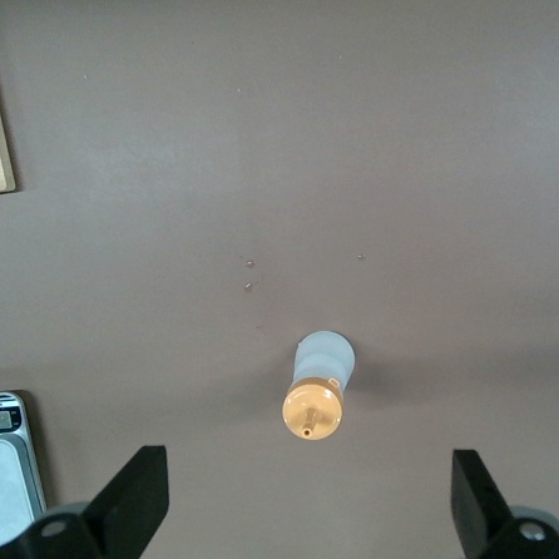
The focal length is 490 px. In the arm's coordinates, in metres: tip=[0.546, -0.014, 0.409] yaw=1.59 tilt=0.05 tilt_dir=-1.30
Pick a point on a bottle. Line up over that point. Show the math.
Bottle: at (318, 387)
Spot straight below the gripper: (348, 288)
Error right in the image: about -0.021 m
Error up in the image: about -0.065 m
Image right, in the arm's axes = (cos(yaw), sin(yaw)) = (cos(1.59), sin(1.59)) = (-0.019, 1.000)
Image up, in the arm's axes = (-sin(yaw), cos(yaw)) = (-1.000, -0.019)
Move = error right * image right + error up * image up = -0.021 * (-0.019, 1.000) + (-0.065) * (-1.000, -0.019) = (0.065, -0.020) m
Goal = tip + move = (0.546, -0.014) + (0.065, -0.020) = (0.611, -0.034) m
Length of the move = sqrt(0.065^2 + (-0.020)^2) = 0.068 m
Already lined up (within 0.02 m)? 0.068 >= 0.02, so no
